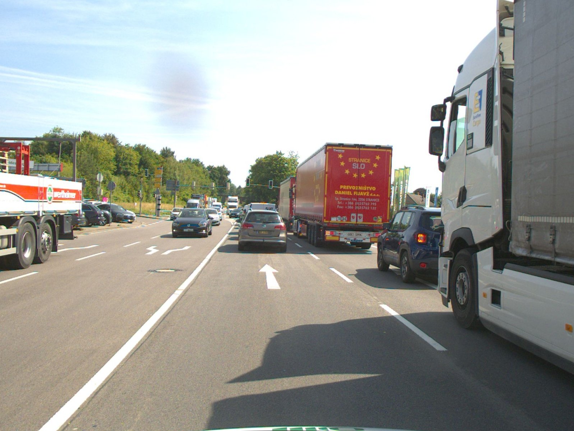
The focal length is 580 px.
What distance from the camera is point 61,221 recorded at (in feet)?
54.4

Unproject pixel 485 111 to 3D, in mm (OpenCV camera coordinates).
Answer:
(2507, -1252, 7298)

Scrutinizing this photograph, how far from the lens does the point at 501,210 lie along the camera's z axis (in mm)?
6696

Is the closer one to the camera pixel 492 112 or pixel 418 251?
pixel 492 112

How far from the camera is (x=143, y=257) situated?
17.2 m

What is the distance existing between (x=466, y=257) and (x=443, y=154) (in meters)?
1.67

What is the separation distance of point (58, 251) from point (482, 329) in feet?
40.6

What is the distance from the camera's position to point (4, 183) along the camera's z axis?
1241cm

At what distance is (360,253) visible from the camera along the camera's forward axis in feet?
69.5

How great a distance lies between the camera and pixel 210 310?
863 cm

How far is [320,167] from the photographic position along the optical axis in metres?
23.8

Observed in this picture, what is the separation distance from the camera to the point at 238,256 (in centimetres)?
1805

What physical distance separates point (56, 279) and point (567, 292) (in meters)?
9.90

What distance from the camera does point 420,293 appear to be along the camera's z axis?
10803mm

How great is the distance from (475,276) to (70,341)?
5006mm

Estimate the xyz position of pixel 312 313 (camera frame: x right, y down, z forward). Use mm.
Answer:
(370, 1374, 8533)

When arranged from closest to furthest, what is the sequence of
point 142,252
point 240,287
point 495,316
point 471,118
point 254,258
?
point 495,316 → point 471,118 → point 240,287 → point 254,258 → point 142,252

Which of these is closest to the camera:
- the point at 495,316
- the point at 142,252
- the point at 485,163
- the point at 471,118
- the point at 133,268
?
the point at 495,316

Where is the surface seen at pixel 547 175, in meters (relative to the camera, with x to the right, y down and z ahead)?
(2.55, -0.37, 5.65)

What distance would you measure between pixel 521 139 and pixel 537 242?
1.09 m

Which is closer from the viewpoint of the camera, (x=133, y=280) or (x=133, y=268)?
(x=133, y=280)

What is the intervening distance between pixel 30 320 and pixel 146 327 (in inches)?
67.6

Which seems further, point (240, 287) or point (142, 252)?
point (142, 252)
